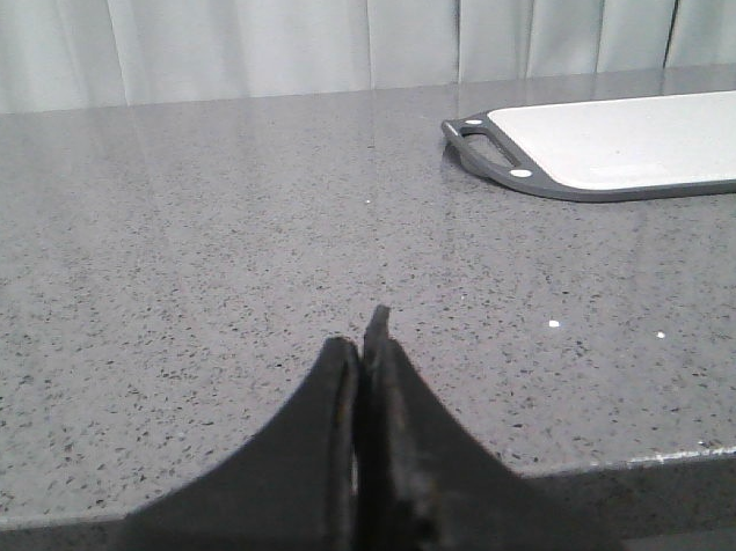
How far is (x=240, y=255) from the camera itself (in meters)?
0.334

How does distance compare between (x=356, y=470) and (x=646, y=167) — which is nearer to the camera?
(x=356, y=470)

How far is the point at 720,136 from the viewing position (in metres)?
0.460

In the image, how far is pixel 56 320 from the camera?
0.934ft

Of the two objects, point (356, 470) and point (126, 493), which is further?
point (126, 493)

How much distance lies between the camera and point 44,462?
0.665 feet

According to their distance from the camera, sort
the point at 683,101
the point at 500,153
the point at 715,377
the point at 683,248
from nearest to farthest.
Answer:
1. the point at 715,377
2. the point at 683,248
3. the point at 500,153
4. the point at 683,101

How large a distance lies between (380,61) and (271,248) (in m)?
0.469

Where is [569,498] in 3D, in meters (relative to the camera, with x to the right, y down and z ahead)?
(0.066, 0.072, 0.190)

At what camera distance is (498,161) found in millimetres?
453

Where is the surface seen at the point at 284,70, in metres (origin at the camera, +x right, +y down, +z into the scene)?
(-0.108, -0.266, 0.726)

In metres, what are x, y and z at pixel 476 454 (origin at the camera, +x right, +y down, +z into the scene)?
(0.015, 0.024, 0.078)

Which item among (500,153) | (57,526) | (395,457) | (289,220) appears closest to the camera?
(395,457)

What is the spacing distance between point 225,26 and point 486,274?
0.560 metres

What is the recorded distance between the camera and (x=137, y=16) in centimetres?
68.3

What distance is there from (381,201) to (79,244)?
0.197 m

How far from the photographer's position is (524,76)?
0.750 metres

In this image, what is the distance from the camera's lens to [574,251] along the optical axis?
314 mm

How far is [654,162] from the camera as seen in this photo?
41.1 cm

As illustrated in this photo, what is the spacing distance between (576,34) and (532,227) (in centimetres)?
51.4

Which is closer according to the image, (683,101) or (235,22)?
(683,101)

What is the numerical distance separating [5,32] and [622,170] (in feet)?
2.337

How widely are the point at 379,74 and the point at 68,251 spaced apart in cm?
49.5
